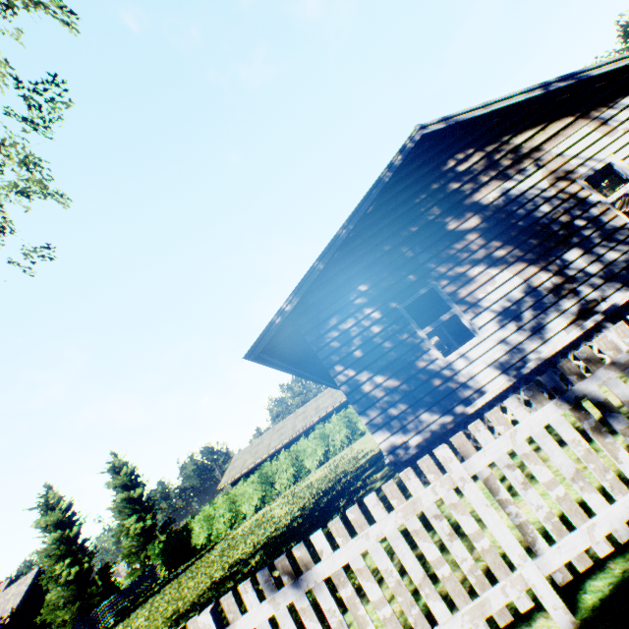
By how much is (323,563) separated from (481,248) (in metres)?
6.84

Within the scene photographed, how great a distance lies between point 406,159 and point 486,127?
213cm

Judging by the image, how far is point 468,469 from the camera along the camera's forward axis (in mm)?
2650

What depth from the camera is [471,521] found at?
102 inches

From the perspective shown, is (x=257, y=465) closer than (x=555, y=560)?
No

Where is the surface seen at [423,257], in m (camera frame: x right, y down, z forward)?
(2.52, -1.31, 7.30)

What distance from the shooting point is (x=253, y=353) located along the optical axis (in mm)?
6840

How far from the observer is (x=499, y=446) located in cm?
265

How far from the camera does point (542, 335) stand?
6.45 metres

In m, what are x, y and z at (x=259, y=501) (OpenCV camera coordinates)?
(-4.62, 15.87, 26.66)

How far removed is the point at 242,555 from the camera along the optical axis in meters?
12.7

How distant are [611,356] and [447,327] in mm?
14461

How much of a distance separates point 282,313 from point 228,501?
1043 inches

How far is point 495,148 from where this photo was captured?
25.3 feet

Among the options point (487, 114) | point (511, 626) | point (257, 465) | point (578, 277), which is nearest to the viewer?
point (511, 626)

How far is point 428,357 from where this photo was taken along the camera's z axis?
6711 millimetres

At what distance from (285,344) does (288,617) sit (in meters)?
5.49

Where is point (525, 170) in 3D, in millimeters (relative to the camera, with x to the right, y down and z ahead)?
(4988, -3407, 7441)

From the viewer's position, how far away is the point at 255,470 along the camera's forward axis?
100 feet

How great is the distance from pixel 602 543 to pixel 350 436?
2573 cm

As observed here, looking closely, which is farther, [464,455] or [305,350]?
[305,350]

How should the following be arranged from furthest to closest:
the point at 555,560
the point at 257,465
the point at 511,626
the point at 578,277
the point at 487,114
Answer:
the point at 257,465
the point at 487,114
the point at 578,277
the point at 511,626
the point at 555,560

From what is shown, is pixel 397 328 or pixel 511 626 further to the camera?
pixel 397 328
